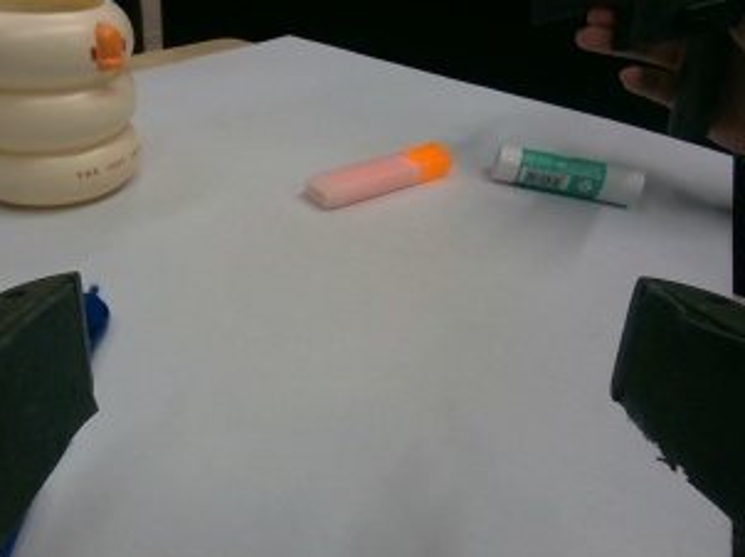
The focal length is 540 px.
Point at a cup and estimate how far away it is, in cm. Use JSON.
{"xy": [23, 43], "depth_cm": 24.3}
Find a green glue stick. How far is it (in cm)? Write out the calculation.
Location: (578, 178)
Opposite edges: (497, 161), (639, 189)
Span in pixels = sqrt((639 - 497)**2 + (189 - 161)**2) = 145 px
Actual span ~ 9.6 cm
Distance from the camera = focal length * actual span / span in pixels = 540 * 9.6 / 145 = 35.8 cm
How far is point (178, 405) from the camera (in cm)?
19.6
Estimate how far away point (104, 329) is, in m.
0.22
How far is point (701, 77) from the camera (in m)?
0.34
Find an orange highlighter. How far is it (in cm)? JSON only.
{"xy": [391, 173], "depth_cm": 35.1}
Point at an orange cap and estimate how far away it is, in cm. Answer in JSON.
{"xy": [430, 156], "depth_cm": 37.1}
